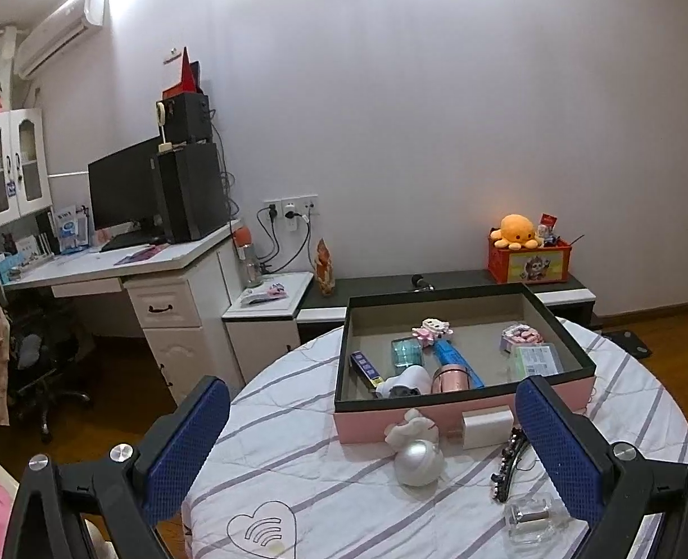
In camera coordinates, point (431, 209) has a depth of 140.9 cm.
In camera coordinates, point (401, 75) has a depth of 121.5 cm.
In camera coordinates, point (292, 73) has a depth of 125.8 cm.
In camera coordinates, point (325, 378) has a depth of 43.3 cm.
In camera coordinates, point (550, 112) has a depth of 117.5 cm.
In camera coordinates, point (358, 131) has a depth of 132.4 cm.
